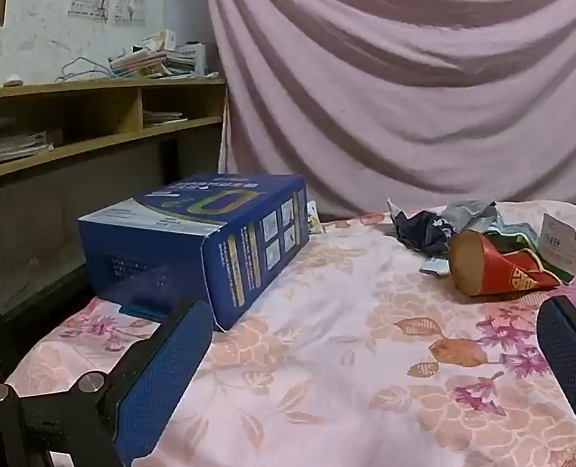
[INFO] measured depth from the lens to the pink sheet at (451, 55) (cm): 106
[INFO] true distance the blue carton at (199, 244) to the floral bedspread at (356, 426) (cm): 14
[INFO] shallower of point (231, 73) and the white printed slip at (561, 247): white printed slip at (561, 247)
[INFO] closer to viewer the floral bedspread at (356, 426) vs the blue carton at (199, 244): floral bedspread
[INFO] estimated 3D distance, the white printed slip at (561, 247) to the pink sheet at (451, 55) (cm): 101
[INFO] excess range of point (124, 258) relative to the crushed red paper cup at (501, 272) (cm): 4
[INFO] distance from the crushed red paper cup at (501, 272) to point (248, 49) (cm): 120
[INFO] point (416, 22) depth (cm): 107
